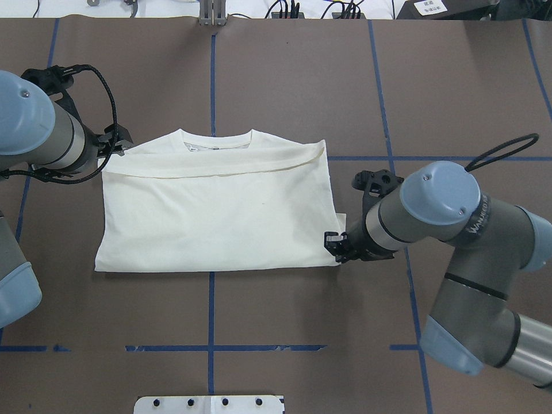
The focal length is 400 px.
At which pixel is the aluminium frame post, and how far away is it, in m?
(213, 12), 0.992 m
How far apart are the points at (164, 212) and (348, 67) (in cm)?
57.6
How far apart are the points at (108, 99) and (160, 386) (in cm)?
63.8
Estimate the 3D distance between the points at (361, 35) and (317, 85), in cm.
19.5
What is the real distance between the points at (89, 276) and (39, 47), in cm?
60.2
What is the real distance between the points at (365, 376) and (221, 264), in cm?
33.7
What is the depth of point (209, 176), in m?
0.87
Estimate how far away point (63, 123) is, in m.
0.44
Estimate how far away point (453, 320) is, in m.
0.50
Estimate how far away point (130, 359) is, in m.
0.75
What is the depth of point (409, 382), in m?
0.74
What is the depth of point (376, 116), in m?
0.94
